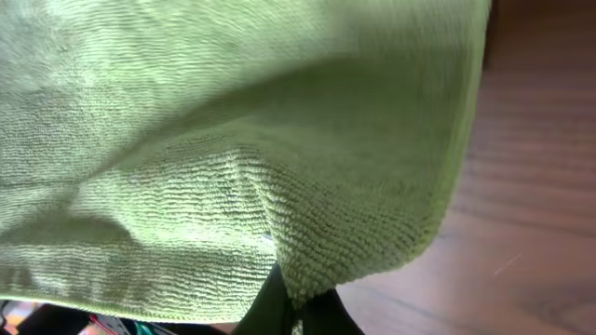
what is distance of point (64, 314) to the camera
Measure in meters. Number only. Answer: 0.382
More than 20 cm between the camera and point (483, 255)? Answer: no
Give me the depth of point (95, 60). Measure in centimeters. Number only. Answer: 15.8
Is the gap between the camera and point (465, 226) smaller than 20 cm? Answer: yes
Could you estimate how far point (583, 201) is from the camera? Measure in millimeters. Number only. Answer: 106
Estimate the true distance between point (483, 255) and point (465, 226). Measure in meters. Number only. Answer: 0.018
